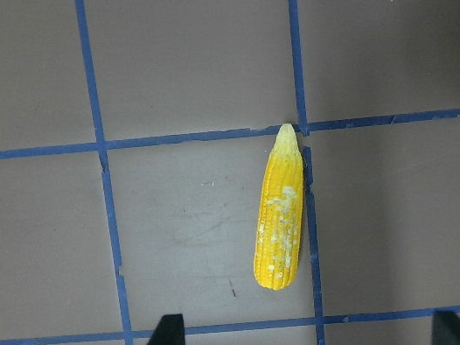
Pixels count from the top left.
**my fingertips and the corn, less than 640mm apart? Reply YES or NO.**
YES.

